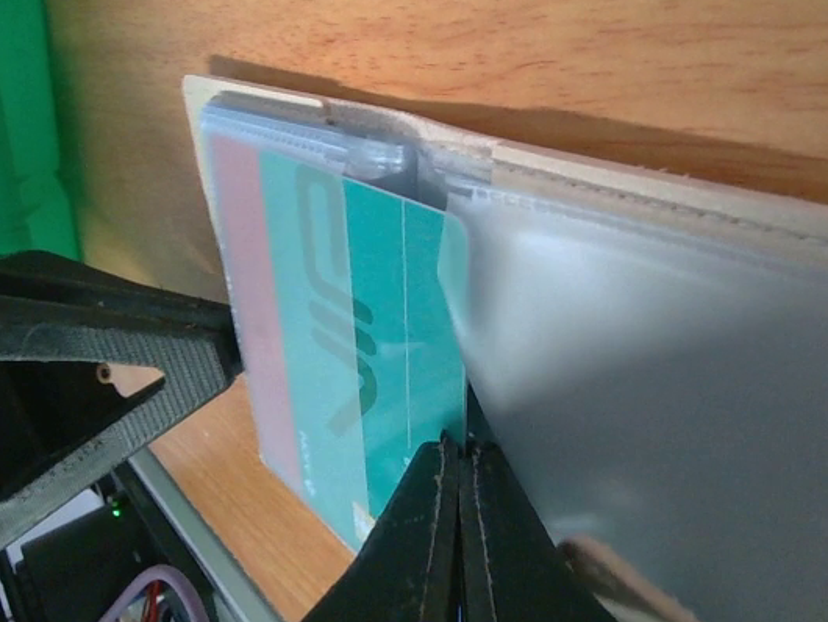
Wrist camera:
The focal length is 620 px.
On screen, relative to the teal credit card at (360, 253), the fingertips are lower.
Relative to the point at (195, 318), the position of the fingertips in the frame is lower.
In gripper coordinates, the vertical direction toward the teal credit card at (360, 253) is up.
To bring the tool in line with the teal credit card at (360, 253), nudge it left.
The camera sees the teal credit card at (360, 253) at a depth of 97 mm.
